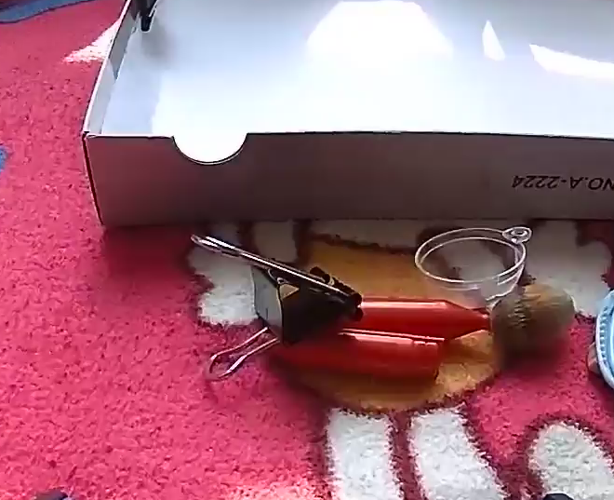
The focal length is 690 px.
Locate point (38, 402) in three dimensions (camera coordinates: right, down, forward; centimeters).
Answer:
(-6.9, 3.8, 16.6)

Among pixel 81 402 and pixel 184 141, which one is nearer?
pixel 81 402

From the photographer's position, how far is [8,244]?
8.33 inches

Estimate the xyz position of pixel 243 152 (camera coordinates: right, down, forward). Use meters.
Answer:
(-0.018, -0.028, 0.197)

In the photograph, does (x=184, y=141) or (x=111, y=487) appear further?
(x=184, y=141)

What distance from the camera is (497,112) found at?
0.889 feet

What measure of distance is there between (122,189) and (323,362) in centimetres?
8.2

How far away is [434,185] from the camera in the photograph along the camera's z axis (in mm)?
210

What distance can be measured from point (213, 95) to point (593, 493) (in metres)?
0.198

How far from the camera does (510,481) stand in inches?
5.90

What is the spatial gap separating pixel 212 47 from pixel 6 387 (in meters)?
0.185

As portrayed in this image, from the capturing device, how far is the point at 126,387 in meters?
0.170

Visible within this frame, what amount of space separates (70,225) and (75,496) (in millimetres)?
99

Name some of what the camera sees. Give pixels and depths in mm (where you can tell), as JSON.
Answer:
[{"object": "funnel", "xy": [470, 263]}, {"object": "shallow cardboard box", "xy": [482, 182], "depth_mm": 209}]

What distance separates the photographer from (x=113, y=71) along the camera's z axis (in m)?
0.235

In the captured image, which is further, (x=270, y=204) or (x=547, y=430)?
(x=270, y=204)

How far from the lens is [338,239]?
21.2 cm

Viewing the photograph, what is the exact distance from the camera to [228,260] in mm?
206
